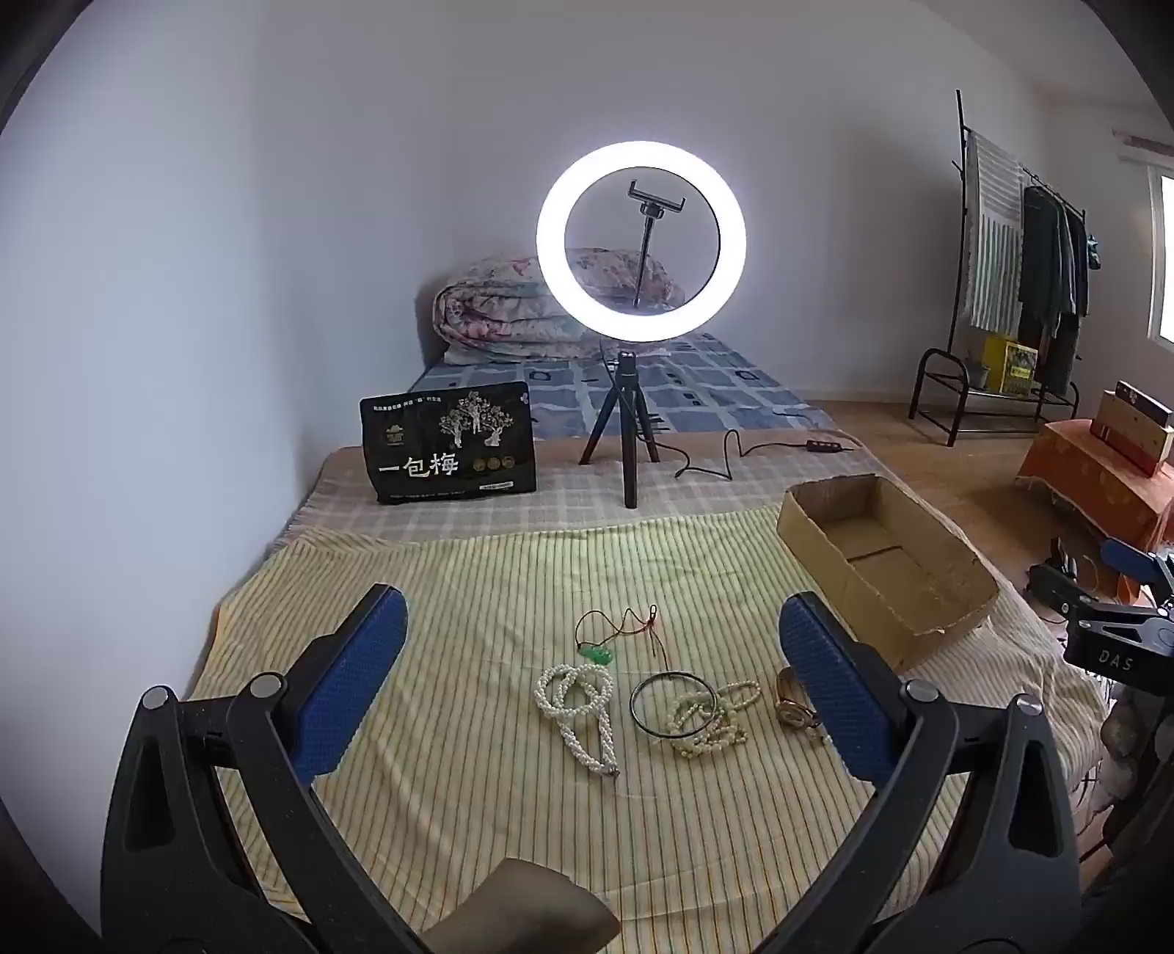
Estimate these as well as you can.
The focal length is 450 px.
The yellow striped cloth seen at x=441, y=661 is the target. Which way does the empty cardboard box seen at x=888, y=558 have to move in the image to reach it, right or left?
Left
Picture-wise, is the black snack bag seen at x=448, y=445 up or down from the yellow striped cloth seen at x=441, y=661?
Up
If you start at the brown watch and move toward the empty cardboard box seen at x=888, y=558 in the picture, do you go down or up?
Up
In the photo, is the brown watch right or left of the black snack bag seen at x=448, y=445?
Right
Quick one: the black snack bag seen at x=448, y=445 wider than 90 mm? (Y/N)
Y
